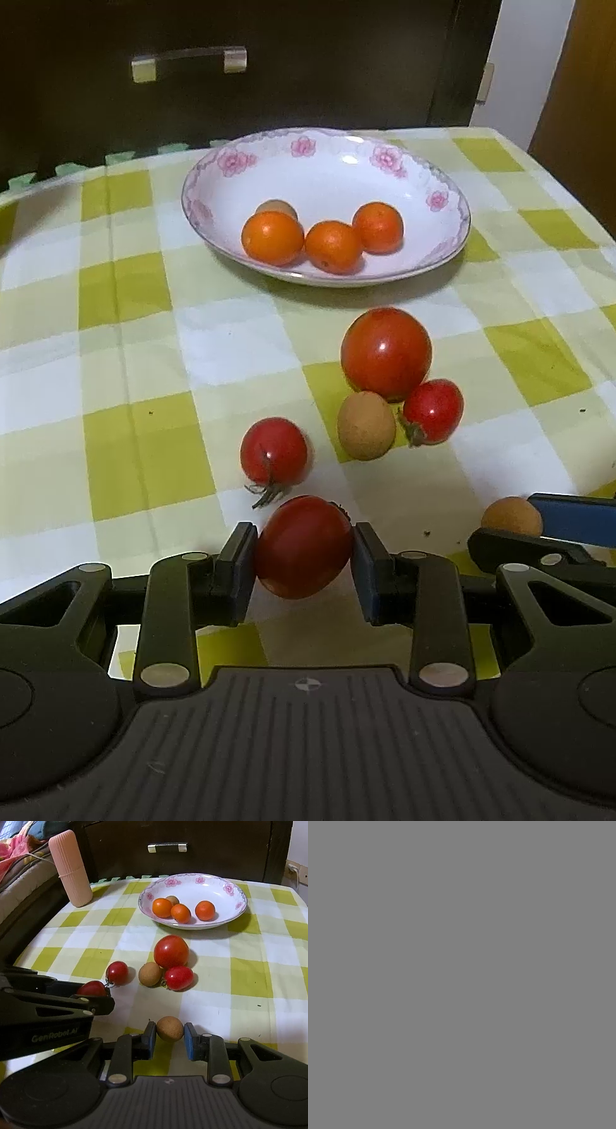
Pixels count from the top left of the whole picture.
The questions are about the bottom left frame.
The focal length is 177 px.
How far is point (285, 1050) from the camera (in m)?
0.154
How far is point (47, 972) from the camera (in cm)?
24.7
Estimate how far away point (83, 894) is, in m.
0.329
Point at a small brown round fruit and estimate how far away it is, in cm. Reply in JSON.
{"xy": [169, 1029], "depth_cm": 13.9}
